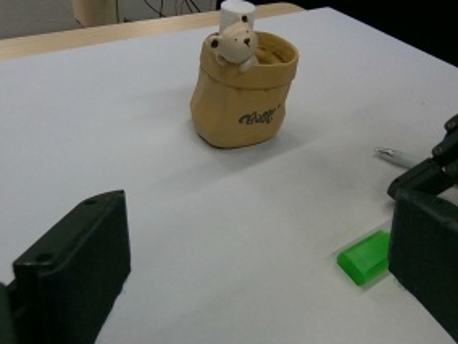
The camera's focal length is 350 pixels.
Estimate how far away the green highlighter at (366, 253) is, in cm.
22.4
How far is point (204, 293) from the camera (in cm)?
20.8
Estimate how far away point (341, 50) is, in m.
0.503
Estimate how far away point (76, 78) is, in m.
0.355
